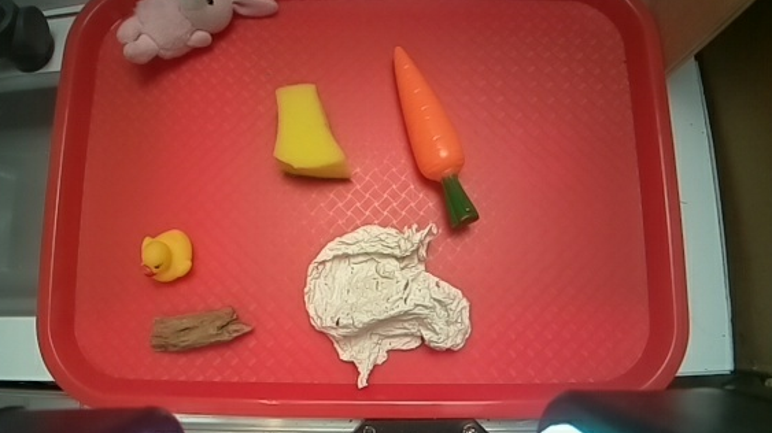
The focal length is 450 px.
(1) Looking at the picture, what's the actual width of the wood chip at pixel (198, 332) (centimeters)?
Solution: Maybe 2.2 centimeters.
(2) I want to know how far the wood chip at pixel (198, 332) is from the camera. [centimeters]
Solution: The camera is 29.2 centimeters from the wood chip at pixel (198, 332).
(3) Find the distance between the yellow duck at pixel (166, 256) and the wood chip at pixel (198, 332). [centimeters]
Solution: Straight line: 5.3 centimeters.
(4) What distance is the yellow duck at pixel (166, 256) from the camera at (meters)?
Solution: It's about 0.293 meters away.
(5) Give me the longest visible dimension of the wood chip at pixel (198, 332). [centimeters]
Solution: Estimated 6.2 centimeters.
